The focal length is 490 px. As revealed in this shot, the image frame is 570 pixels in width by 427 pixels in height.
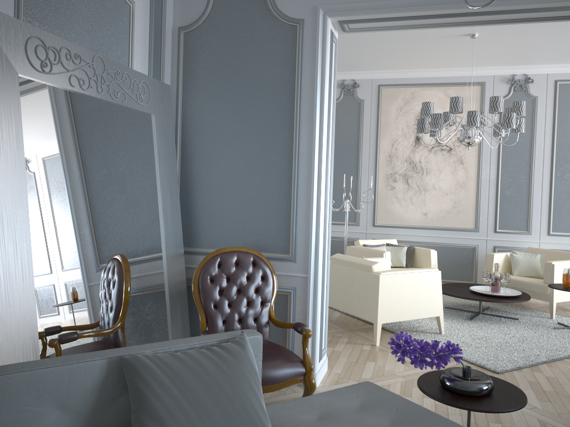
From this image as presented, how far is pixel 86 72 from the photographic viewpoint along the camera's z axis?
2.28m

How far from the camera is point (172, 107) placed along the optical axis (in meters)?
3.16

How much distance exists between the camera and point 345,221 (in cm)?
601

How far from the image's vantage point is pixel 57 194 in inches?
81.2

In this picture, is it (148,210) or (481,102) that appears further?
(481,102)

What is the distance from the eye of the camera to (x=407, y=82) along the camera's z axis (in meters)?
6.28

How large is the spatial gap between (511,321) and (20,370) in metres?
4.44

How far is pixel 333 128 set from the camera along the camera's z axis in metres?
3.12

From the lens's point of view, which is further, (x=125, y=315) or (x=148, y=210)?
(x=148, y=210)

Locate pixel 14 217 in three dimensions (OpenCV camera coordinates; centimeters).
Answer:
(-100, 5, 182)

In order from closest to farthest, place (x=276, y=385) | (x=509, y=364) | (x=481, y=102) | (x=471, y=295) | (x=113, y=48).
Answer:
1. (x=276, y=385)
2. (x=113, y=48)
3. (x=509, y=364)
4. (x=471, y=295)
5. (x=481, y=102)

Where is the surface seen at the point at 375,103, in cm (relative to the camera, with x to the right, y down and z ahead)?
(117, -131, 640)

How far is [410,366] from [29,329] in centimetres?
244

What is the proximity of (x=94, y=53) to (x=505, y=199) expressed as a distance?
16.9 ft

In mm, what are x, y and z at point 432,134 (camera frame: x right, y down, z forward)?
(1543, -738, 5154)

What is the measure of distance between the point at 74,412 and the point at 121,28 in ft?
6.55

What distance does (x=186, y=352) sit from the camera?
1.46 meters

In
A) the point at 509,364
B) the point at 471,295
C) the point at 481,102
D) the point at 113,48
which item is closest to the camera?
the point at 113,48

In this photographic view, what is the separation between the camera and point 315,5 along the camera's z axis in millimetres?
2894

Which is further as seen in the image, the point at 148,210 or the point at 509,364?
the point at 509,364

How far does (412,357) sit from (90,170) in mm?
1621

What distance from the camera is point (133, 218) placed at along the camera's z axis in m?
2.59

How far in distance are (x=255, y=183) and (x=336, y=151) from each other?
3.68 metres
